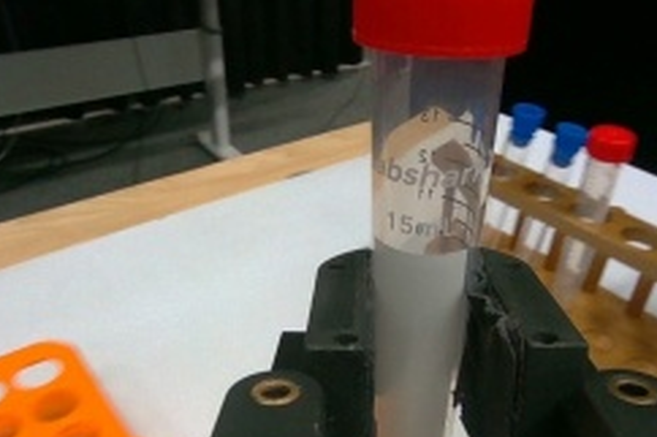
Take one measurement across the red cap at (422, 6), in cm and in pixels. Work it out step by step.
Actual size ≈ 2.0 cm
Opposite edges: (354, 6), (530, 6)
Size in the image = 530 - 354 = 176 px
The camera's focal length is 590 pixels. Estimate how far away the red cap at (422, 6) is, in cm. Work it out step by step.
Depth = focal length * actual size / size in the image = 590 * 2.0 / 176 = 6.7 cm
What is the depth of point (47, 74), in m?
1.555
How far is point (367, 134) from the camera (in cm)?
64.3
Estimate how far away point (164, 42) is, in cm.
170.0
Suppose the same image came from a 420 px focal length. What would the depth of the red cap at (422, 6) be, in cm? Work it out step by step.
Depth = focal length * actual size / size in the image = 420 * 2.0 / 176 = 4.8 cm
